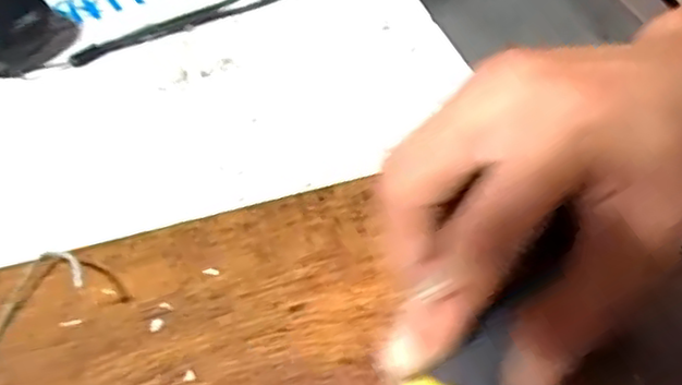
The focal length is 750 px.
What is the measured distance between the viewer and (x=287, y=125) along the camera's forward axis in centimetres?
37.8

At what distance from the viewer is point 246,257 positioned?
279 mm

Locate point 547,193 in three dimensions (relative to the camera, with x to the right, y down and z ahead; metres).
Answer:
(0.058, 0.000, 0.210)

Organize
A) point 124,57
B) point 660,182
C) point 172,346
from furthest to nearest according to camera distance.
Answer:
point 124,57 > point 172,346 > point 660,182

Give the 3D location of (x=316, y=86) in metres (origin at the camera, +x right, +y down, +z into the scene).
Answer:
(-0.012, -0.053, 0.377)

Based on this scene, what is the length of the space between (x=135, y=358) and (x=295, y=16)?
21.5 centimetres

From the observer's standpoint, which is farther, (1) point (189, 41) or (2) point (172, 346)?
(1) point (189, 41)

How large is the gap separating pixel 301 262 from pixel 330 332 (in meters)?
0.031

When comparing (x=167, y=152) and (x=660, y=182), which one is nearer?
(x=660, y=182)

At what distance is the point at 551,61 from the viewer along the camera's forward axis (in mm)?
224

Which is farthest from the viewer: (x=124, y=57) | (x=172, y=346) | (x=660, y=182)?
(x=124, y=57)

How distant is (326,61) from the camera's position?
0.378 metres

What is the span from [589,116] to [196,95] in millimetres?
203

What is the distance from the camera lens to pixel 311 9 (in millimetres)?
403

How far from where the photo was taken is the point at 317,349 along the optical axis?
0.833 ft

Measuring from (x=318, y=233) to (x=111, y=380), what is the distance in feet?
0.299

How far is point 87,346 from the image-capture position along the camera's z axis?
25.5cm

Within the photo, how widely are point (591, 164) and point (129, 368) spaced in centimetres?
16.0

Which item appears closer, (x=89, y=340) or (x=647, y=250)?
(x=647, y=250)

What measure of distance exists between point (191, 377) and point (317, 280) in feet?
0.187

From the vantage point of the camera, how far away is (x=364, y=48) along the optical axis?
38.1cm

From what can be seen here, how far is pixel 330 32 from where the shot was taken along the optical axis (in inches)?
15.35

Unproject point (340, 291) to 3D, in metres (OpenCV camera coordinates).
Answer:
(0.000, 0.036, 0.269)
